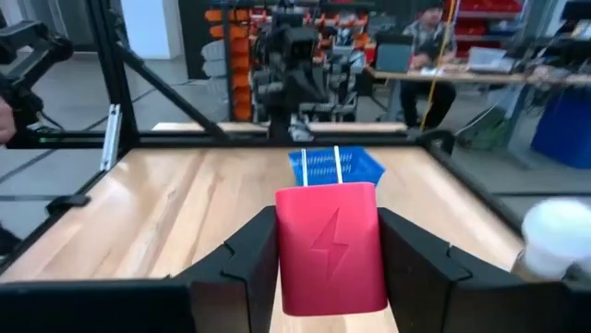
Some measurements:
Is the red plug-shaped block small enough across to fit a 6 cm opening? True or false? true
